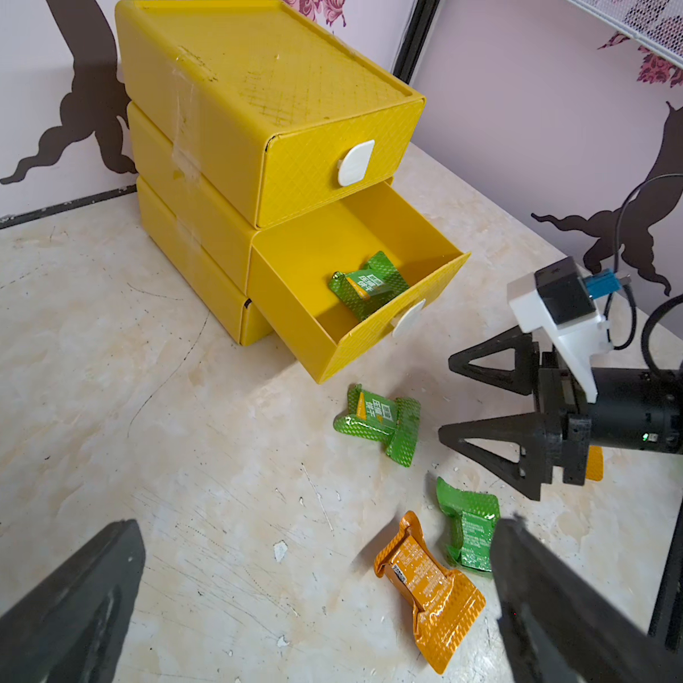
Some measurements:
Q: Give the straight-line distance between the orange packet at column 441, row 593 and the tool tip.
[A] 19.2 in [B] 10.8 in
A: [B]
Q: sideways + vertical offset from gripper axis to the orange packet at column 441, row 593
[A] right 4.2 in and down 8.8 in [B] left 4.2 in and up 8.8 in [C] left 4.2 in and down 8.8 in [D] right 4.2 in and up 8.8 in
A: [A]
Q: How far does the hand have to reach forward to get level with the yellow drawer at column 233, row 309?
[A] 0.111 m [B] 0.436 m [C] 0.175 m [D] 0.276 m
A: [D]
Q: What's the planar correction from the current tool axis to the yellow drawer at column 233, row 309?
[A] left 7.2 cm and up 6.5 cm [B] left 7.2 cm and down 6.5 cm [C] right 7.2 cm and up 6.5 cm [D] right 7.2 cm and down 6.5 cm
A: [B]
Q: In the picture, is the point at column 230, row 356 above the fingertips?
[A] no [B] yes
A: [B]
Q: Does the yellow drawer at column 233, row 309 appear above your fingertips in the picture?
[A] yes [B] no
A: [A]
